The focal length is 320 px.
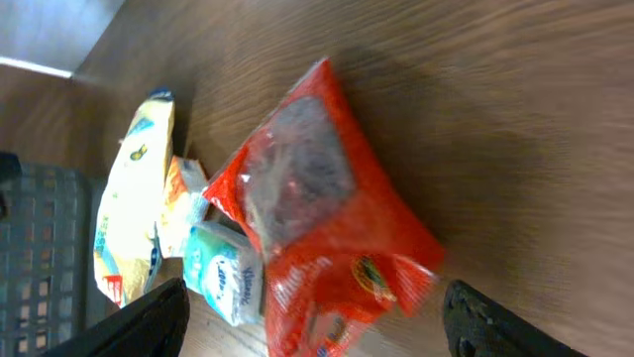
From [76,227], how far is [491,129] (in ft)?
1.76

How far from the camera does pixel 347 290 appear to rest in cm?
12.3

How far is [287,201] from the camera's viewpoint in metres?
0.14

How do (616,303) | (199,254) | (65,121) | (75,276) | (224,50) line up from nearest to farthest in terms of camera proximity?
(616,303), (199,254), (224,50), (75,276), (65,121)

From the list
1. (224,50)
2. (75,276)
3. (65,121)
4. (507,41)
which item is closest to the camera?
(507,41)

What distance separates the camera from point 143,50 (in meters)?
0.42

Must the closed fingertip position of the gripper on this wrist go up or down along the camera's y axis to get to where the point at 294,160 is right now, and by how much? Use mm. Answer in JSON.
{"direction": "up", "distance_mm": 42}

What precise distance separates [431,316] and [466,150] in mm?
73

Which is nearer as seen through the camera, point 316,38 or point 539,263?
point 539,263

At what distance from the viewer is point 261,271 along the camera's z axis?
212mm

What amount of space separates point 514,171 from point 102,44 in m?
0.70

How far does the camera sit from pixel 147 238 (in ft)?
1.00

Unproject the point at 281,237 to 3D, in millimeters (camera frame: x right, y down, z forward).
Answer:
(-13, 24, 130)

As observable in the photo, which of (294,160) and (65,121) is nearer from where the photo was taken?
(294,160)

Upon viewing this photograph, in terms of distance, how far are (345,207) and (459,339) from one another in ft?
0.18

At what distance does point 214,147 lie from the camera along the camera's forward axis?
0.28 metres

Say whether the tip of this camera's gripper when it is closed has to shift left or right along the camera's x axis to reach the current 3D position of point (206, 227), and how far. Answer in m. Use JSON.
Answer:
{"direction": "left", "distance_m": 0.078}

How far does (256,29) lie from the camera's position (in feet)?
0.79

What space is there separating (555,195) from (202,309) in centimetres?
26.9

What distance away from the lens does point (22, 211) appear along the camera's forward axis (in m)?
0.41

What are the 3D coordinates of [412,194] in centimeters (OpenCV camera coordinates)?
(4.5, 0.8, 14.7)

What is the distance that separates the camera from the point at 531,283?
11.4cm

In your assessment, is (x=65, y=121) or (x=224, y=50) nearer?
(x=224, y=50)

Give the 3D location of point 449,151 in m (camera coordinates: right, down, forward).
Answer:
(0.057, -0.011, 0.136)

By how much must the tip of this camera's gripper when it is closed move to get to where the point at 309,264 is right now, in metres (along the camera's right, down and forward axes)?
(-0.001, -0.004, 0.021)

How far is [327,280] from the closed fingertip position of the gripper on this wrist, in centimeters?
2.4

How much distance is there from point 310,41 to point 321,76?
50 mm
